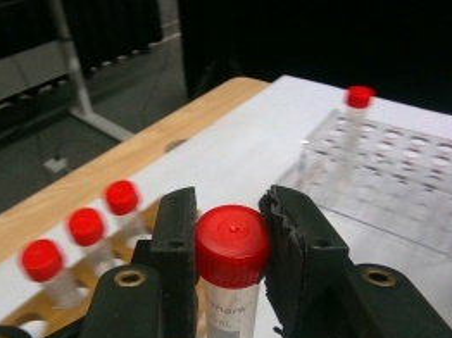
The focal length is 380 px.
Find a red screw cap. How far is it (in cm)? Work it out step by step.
Pixel: (233, 240)
Edge pixels: (232, 206), (232, 288)
Size in the image = 288 - 206 = 82 px
Physical size ≈ 2.0 cm
Distance from the camera = focal length × physical size / size in the image = 380 × 2.0 / 82 = 9.3 cm
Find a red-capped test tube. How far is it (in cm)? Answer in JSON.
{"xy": [42, 262], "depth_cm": 18.7}
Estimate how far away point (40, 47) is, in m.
1.594
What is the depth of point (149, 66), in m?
2.339
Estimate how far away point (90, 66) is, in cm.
226.6
